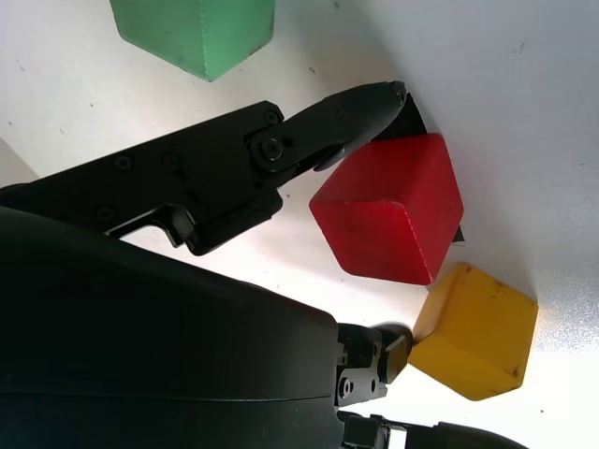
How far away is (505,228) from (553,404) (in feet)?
0.537

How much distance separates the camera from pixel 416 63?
0.144 meters

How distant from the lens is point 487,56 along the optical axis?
0.129 metres

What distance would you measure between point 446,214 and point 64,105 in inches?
13.87

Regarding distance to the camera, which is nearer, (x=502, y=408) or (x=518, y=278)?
(x=518, y=278)

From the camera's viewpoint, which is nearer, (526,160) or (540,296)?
(526,160)

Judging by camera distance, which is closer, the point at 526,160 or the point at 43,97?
the point at 526,160

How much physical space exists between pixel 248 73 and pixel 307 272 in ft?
0.548

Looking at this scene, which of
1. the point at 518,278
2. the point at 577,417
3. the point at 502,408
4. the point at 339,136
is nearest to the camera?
the point at 339,136

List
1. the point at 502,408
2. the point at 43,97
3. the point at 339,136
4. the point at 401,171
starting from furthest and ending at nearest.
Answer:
the point at 43,97 > the point at 502,408 > the point at 401,171 > the point at 339,136

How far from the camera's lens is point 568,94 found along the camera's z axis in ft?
0.407

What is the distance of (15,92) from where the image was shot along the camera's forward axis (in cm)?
37.5

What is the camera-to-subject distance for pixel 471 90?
0.140m

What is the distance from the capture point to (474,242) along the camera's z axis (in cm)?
19.1

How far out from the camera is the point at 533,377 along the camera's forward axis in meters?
0.243

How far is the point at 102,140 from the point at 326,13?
27.8 cm

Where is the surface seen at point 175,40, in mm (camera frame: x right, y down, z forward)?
(-50, -70, 138)

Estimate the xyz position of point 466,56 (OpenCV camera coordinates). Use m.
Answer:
(0.058, -0.062, 0.133)

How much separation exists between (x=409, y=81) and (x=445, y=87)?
15 mm

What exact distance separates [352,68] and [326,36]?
1.7cm

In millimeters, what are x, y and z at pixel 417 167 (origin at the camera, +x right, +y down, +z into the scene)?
(44, -23, 145)

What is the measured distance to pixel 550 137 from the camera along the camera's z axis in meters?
0.137

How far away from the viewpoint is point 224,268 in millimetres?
399
